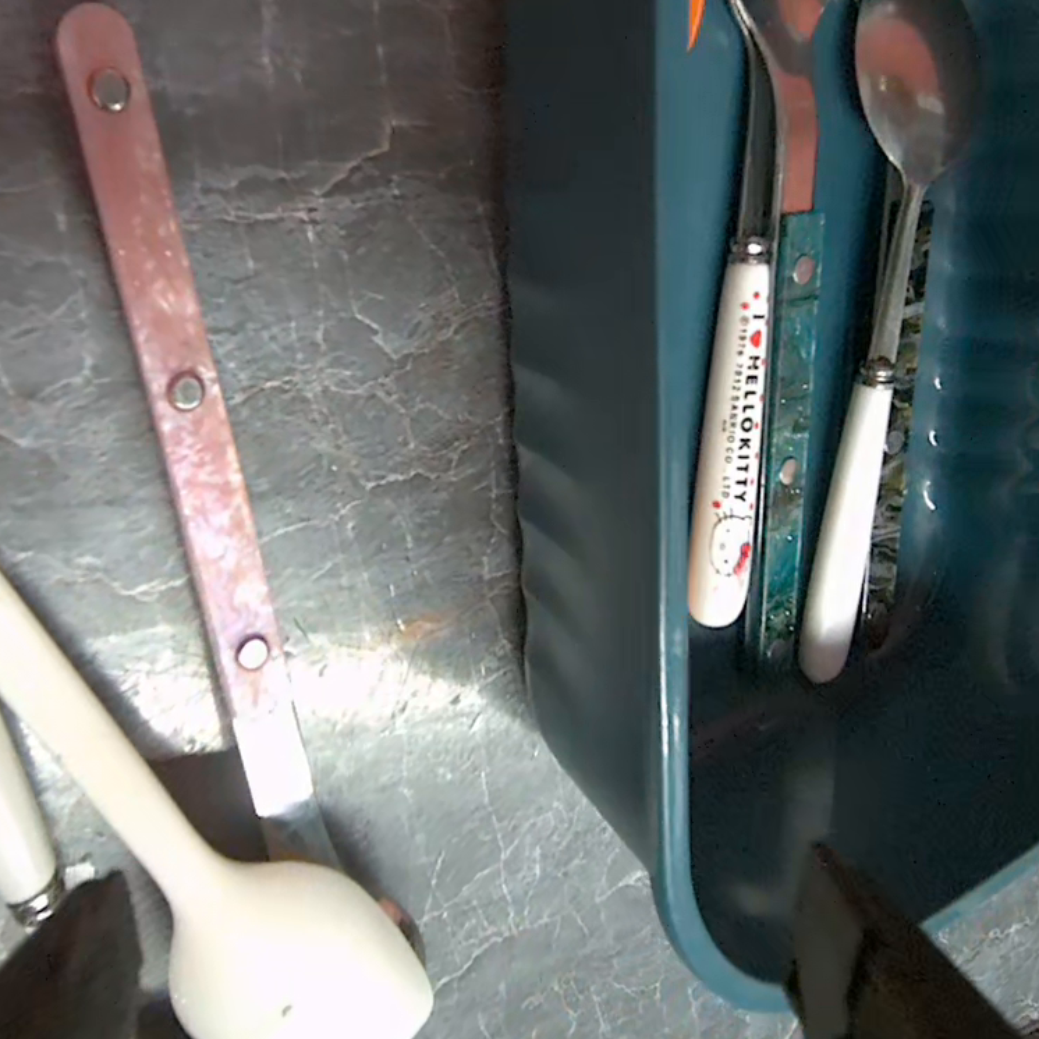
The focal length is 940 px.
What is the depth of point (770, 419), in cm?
22.5
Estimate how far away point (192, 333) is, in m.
0.15
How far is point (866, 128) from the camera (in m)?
0.23
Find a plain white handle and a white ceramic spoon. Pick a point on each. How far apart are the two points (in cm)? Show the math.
Plain white handle: at (837, 575), depth ≈ 24.3 cm
White ceramic spoon: at (300, 988), depth ≈ 16.8 cm
Gap in the image plane ≈ 13.7 cm
Depth gap = 24.3 - 16.8 = 7.5 cm
Total distance = √(gap in the image plane² + depth gap²) = √(13.7² + 7.5²) = 15.6 cm
